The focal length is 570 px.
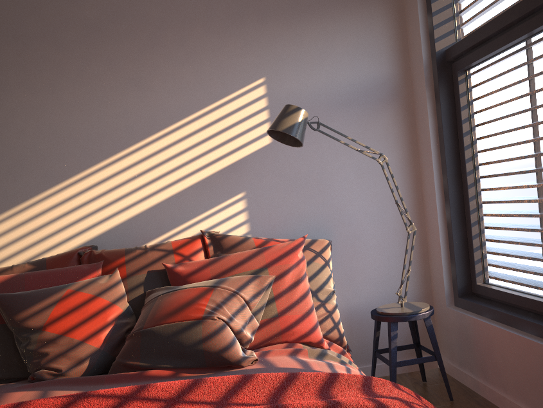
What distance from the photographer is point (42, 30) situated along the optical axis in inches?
127

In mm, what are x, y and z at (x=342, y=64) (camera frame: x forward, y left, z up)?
(3443, -419, 818)

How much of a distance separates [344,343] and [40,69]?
225cm

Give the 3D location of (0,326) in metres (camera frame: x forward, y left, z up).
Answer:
(2.51, 1.23, -0.55)

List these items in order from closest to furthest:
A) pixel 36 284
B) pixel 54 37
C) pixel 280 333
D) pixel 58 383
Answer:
pixel 58 383 < pixel 280 333 < pixel 36 284 < pixel 54 37

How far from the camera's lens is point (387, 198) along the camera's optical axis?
3.47m

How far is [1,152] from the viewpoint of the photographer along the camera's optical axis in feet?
10.5

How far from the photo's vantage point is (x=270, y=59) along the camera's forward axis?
3.39m

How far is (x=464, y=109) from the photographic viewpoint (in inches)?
126

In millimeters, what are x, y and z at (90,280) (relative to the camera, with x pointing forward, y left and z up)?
(2728, 882, -370)

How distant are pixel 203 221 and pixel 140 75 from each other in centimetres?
90

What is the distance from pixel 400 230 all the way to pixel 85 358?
78.7 inches

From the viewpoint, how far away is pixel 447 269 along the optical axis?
3.32 metres

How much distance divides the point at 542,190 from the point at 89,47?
8.12 feet

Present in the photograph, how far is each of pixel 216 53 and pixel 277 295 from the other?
1.52 m

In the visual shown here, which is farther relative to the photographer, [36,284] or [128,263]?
[128,263]

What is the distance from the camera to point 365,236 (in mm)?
3450

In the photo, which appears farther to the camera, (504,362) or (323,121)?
(323,121)

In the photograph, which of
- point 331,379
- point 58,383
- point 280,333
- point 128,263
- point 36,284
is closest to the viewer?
point 331,379

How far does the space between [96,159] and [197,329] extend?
4.75 feet

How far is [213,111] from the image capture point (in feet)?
11.0

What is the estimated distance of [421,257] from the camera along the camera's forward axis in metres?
3.50
